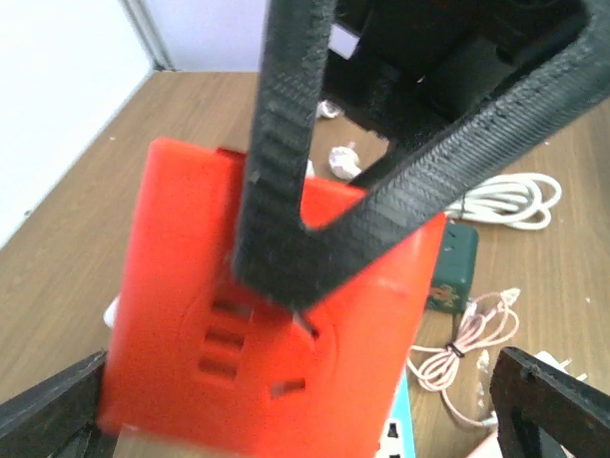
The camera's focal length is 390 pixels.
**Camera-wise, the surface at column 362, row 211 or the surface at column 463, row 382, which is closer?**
the surface at column 362, row 211

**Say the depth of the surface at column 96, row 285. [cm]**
42.3 cm

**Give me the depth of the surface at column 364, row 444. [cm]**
7.6 cm

